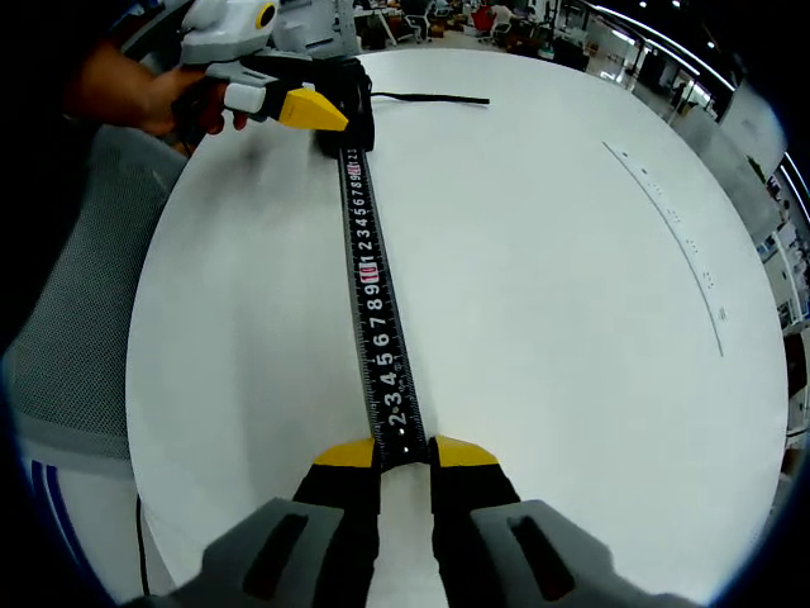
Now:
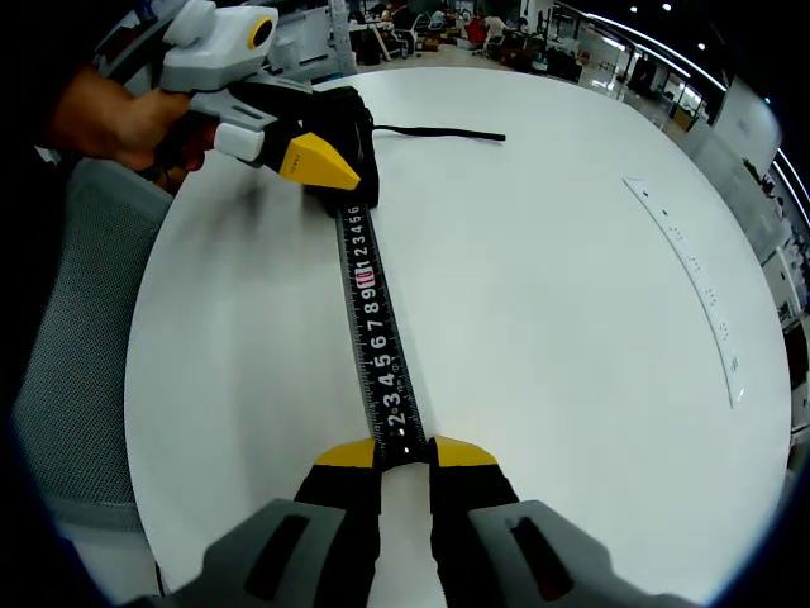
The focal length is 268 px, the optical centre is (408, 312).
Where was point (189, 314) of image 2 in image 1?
[199, 251]
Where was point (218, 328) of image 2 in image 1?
[226, 258]
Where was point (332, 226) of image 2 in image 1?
[334, 167]
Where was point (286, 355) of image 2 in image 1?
[286, 271]
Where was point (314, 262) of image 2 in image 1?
[317, 199]
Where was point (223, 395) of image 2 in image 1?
[224, 313]
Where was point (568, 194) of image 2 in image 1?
[553, 151]
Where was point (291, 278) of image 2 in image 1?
[296, 211]
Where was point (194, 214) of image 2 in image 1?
[207, 174]
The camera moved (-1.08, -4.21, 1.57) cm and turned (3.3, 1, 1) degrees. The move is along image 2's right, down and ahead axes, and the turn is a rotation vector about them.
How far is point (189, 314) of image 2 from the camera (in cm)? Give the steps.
Same point in image 1: (199, 251)
Lens distortion: too large to triangulate
Depth ≈ 16.3 cm
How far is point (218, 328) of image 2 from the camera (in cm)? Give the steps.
Same point in image 1: (226, 258)
Lens distortion: too large to triangulate
Depth ≈ 15.7 cm
